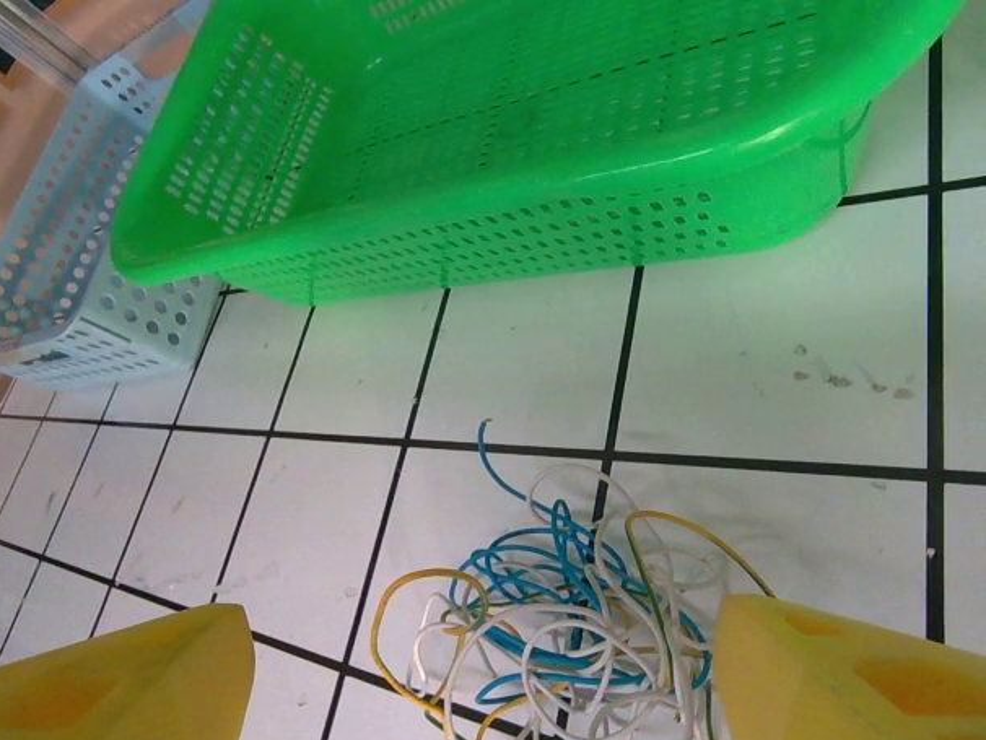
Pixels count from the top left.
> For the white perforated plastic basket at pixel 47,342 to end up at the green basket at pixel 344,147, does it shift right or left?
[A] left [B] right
B
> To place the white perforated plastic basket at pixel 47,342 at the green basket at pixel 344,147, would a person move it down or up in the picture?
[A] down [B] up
B
